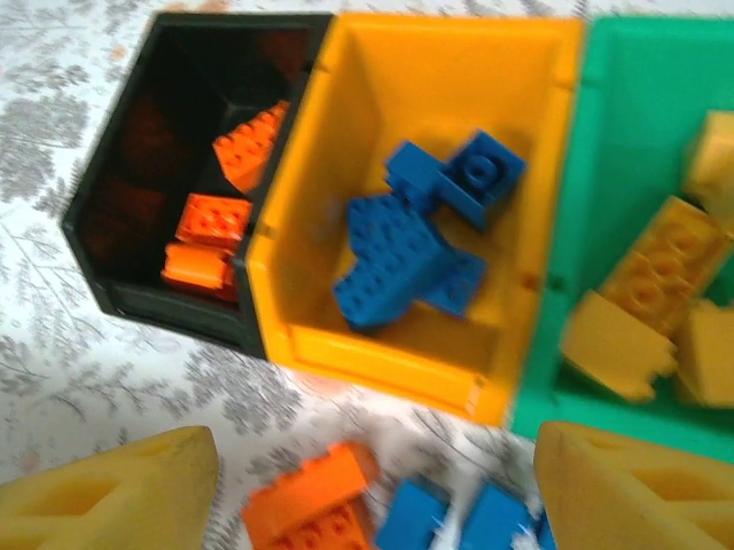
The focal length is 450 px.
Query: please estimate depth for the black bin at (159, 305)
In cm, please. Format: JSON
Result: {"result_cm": 25.2}
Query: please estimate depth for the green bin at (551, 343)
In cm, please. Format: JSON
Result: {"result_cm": 16.3}
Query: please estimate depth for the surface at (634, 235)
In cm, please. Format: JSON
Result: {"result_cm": 23.3}
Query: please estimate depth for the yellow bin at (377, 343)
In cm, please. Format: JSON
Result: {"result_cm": 21.0}
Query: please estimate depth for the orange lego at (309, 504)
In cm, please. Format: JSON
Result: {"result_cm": 20.9}
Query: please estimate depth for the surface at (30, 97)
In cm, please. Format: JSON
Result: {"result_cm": 40.0}
